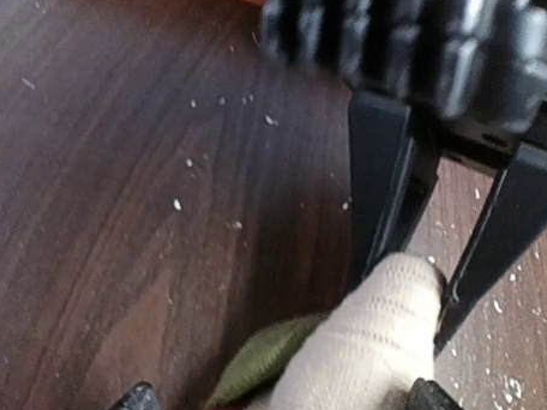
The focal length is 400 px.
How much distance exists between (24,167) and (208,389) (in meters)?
0.115

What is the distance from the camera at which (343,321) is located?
10.4 centimetres

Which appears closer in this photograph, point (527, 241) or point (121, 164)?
point (527, 241)

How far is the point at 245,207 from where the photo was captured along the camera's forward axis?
168mm

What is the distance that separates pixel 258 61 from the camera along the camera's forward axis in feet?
0.709

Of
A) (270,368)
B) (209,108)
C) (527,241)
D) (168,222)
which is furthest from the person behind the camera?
(209,108)

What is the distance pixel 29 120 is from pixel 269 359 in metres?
0.145

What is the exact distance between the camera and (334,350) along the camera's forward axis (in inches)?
3.88

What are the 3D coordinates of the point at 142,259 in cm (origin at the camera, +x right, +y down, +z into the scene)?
(-4.9, 2.1, 14.5)

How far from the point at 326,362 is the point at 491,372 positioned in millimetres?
117

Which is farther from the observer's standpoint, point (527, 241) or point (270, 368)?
point (270, 368)

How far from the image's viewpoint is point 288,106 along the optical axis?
0.205 meters

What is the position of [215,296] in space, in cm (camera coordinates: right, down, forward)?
(-2.2, 3.4, 14.6)

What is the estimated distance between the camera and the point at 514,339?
17.3 centimetres

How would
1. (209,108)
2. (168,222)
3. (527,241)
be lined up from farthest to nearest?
(209,108)
(168,222)
(527,241)

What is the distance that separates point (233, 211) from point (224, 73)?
81 millimetres

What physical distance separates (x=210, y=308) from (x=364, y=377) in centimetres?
6.9

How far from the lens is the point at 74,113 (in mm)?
167

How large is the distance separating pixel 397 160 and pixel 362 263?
34mm

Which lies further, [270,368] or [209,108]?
[209,108]

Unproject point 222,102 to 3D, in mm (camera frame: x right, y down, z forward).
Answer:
(-25, -50, 193)

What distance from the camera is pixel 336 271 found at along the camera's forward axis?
16.6 cm

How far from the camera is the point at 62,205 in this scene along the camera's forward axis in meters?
0.145
